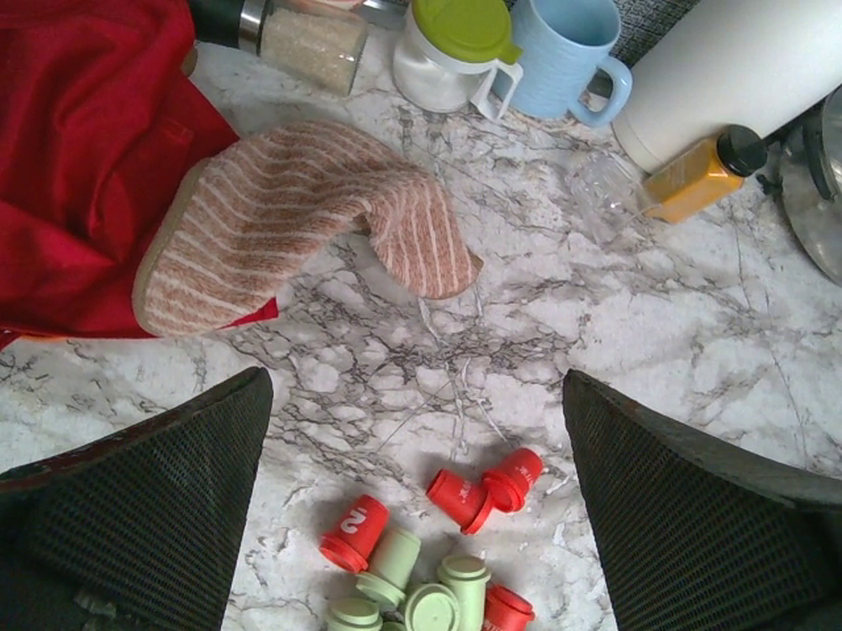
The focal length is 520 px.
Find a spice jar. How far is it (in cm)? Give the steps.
Pixel: (712, 170)
Edges: (688, 150), (717, 200)
Size in the image = √((717 - 688)² + (200 - 150)²) = 58 px
Physical size ≈ 5.3 cm
Depth = focal length × physical size / size in the image = 520 × 5.3 / 58 = 47.5 cm
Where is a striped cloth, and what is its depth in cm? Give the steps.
Pixel: (255, 209)
Edges: (153, 242), (449, 199)
Size in the image = √((449 - 153)² + (242 - 199)²) = 299 px
Physical size ≈ 19.7 cm
Depth = focal length × physical size / size in the image = 520 × 19.7 / 299 = 34.3 cm
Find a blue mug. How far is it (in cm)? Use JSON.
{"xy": [559, 26], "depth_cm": 45.8}
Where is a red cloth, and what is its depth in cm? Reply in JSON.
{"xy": [103, 121], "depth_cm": 31.7}
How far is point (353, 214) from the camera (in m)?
0.314
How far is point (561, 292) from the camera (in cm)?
46.3
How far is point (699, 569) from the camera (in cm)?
7.6
